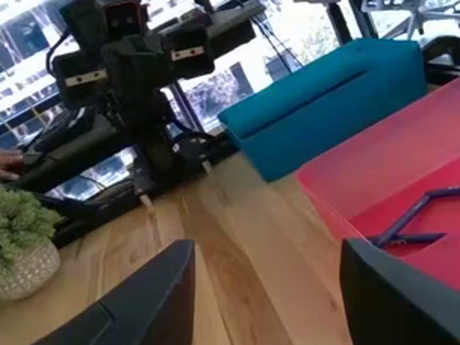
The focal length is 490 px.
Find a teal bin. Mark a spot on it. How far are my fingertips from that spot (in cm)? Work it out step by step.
Where the fingertips would meet: pixel (275, 260), depth ≈ 10.9 cm
Teal bin: pixel (363, 82), depth ≈ 59.8 cm
Ahead = object depth − fingertip depth = 59.8 − 10.9 = 48.9 cm
Right of the fingertips ≈ 15.5 cm
Down from the fingertips ≈ -13.3 cm
Distance = √(ahead² + right² + down²) = √(48.9² + 15.5² + (-13.3)²) = 53.0 cm
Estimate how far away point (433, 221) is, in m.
0.399
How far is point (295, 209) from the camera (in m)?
0.527
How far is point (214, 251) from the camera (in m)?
0.523
